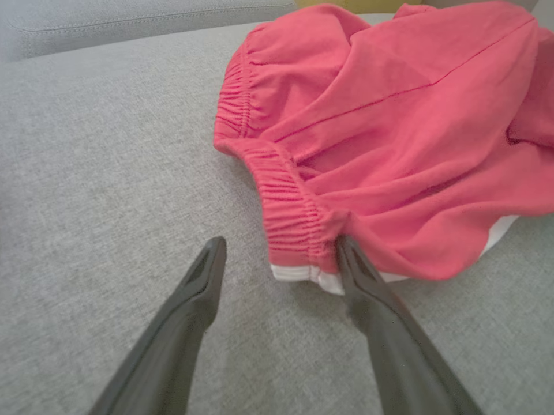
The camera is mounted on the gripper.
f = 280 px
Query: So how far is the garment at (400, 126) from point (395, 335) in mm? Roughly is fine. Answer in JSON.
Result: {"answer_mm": 120}
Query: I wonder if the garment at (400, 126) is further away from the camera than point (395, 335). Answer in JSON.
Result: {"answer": true}
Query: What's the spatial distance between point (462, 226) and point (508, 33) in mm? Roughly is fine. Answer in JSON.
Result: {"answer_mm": 130}
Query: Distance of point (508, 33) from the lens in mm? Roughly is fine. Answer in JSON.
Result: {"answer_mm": 165}
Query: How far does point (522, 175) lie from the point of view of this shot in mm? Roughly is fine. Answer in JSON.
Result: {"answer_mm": 165}
